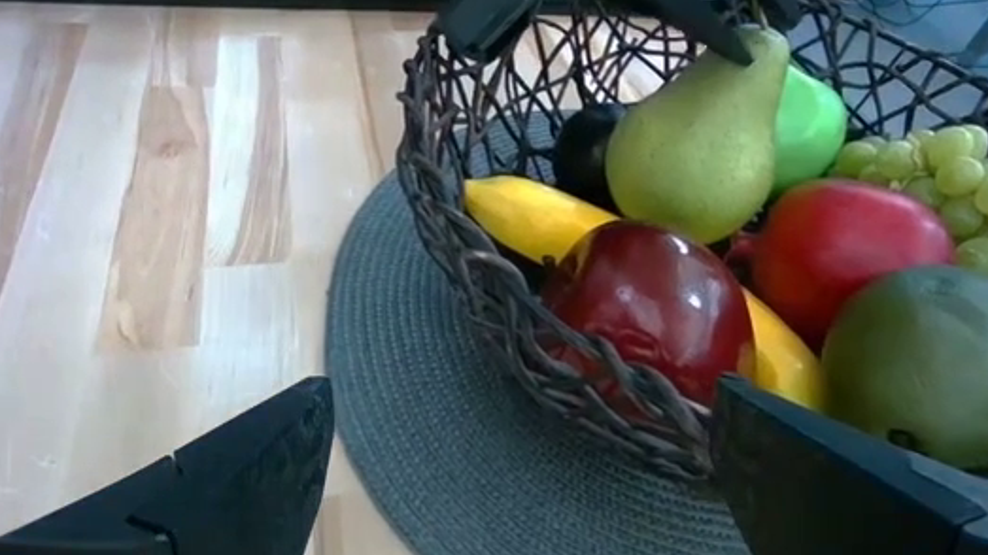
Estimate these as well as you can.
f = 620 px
how far r the fingers from the fruit @ [930, 355]

That's about 15.6 cm.

how far r the fingers from the pear @ [692, 140]

That's about 18.9 cm.

